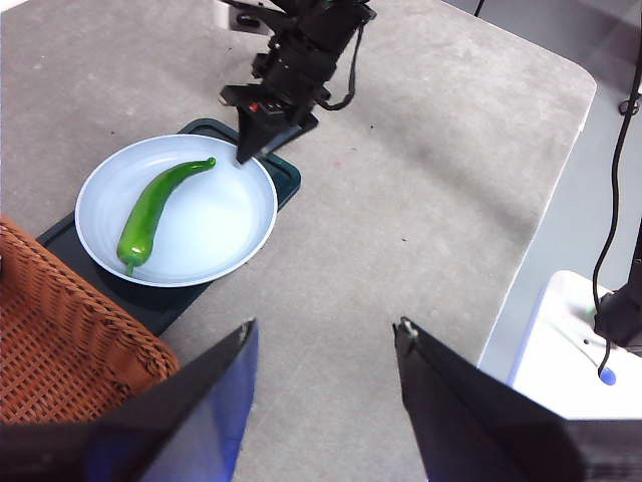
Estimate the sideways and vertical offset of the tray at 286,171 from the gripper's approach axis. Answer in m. Left by 0.051 m / down by 0.041 m.
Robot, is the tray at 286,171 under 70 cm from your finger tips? Yes.
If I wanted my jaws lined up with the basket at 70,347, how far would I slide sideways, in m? Left by 0.223 m.
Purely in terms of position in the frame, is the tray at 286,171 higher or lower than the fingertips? Higher.
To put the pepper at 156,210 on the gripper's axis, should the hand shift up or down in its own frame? Down.
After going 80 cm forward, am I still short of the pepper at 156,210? No.
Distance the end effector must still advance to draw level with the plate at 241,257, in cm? 31.3 cm.
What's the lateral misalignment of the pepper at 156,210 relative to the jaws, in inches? Left by 6.9 in.
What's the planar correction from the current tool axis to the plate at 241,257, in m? Left by 0.089 m / down by 0.105 m.
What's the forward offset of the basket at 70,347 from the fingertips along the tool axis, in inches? 8.8 in.
